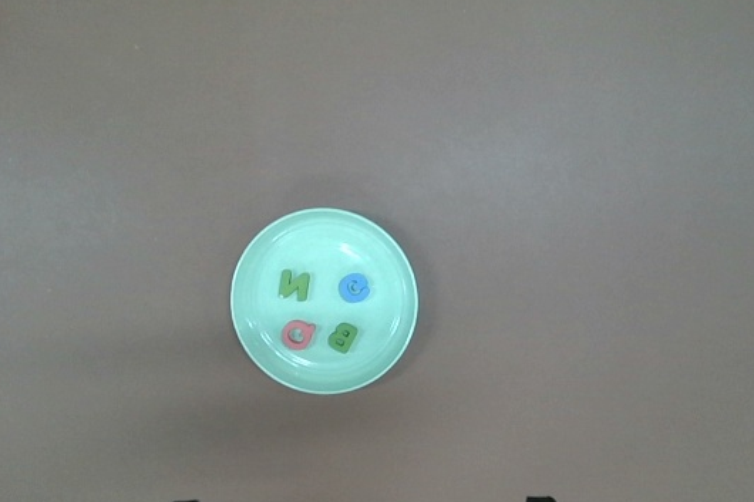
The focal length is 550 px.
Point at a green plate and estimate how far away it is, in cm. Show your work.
Location: (258, 344)
Endpoints: (231, 301), (418, 301)
Size in the image = 418 - 231 = 187 px
Physical size ~ 20.0 cm
Depth = focal length * physical size / size in the image = 550 * 20.0 / 187 = 58.8 cm
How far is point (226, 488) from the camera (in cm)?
63.9
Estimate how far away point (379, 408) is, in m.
0.62
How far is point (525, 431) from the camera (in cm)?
62.6
